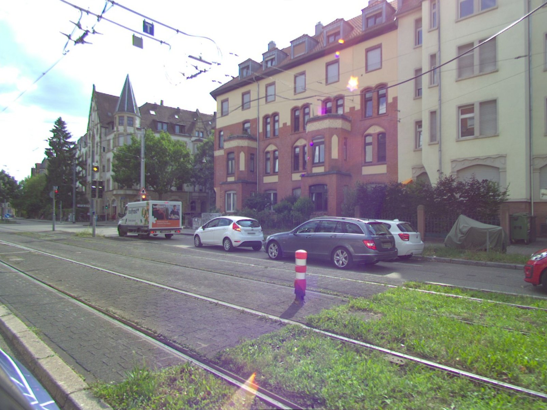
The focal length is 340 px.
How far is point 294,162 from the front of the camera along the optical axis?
3057 cm

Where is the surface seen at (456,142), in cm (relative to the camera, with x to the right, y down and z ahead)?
(1063, -349, 1926)

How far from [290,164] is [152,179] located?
1018 inches

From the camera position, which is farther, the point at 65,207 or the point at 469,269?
the point at 65,207

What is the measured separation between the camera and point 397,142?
23.5 m

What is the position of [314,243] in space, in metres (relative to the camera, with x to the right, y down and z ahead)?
(1.24, 1.11, 10.19)

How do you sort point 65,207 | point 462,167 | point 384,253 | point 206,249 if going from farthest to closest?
1. point 65,207
2. point 462,167
3. point 206,249
4. point 384,253

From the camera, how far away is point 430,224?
637 inches

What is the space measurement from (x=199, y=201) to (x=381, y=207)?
52.4 metres

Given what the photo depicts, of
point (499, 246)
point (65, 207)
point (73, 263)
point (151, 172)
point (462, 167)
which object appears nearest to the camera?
point (73, 263)

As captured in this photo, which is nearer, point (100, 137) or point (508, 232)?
point (508, 232)

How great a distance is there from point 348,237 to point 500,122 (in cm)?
1402

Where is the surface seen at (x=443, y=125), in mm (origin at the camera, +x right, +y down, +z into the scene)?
(10127, -4577, 19751)

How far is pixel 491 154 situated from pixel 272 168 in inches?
733

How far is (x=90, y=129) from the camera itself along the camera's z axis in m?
70.8

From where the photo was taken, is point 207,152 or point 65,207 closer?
point 207,152

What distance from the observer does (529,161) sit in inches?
696

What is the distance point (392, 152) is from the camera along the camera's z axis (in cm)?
2370

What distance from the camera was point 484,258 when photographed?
1117 cm

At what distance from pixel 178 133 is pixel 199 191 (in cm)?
1128

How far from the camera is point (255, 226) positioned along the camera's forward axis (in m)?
14.2

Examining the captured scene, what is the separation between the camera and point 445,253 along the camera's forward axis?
39.9ft

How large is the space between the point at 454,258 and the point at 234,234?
818 cm
